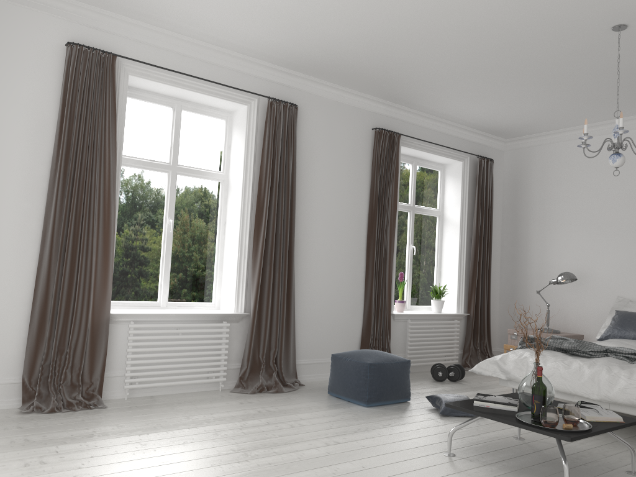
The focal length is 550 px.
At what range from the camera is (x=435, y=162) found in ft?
23.6

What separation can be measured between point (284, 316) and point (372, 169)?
196 centimetres

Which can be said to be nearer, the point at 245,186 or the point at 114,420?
the point at 114,420

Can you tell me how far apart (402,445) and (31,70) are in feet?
12.2

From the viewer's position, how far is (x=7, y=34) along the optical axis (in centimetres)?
396

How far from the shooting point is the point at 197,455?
10.3 ft

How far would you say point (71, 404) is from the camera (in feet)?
12.9

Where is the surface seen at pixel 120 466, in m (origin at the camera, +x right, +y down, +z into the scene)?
(-1.04, 1.20, 2.90)

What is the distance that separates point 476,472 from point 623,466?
1019 millimetres

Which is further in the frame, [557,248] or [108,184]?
[557,248]

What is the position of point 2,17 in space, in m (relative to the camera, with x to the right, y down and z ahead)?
(-2.25, -1.58, 3.94)

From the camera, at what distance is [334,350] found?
18.7 ft

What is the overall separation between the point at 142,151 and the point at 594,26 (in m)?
3.79

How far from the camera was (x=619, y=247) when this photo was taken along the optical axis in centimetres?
623

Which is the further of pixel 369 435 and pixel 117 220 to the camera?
pixel 117 220

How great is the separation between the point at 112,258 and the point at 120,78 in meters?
1.45

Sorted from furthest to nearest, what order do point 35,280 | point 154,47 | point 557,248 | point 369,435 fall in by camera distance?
point 557,248 → point 154,47 → point 35,280 → point 369,435

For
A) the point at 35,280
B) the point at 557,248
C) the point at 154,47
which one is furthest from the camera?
the point at 557,248

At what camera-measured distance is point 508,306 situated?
730 centimetres

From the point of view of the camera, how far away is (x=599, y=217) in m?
6.44

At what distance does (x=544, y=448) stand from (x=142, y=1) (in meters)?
4.26

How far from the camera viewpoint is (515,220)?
732 centimetres

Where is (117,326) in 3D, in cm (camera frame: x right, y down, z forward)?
(-160, 70, 438)
